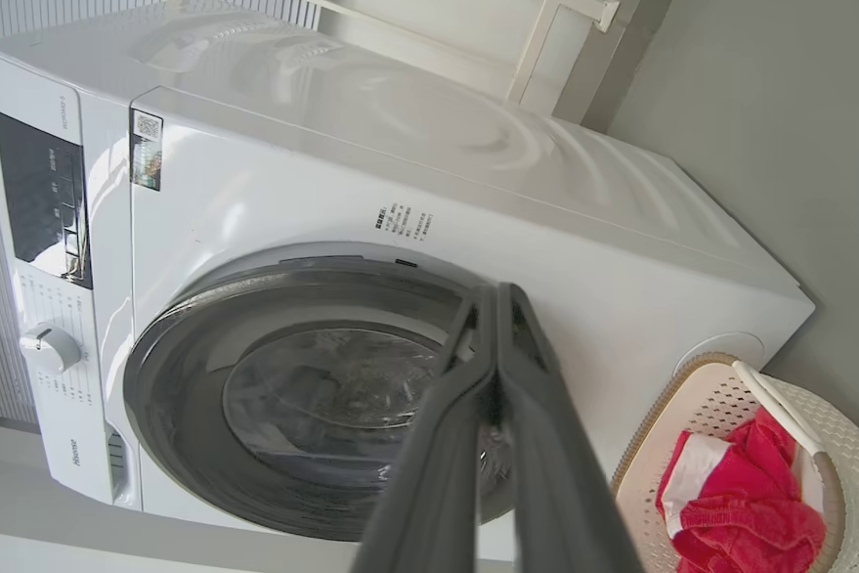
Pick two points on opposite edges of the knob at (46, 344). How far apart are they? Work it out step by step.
Actual size ≈ 5.9 cm
Edge pixels: (34, 327), (65, 370)
Size in pixels = √((65 - 34)² + (370 - 327)²) = 53 px
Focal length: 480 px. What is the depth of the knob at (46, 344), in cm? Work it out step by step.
Depth = focal length × actual size / size in pixels = 480 × 5.9 / 53 = 53.4 cm
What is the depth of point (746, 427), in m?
0.559
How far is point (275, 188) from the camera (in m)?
0.442
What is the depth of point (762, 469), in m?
0.523
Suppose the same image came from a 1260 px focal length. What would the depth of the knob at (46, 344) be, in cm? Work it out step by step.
Depth = focal length × actual size / size in pixels = 1260 × 5.9 / 53 = 140.3 cm
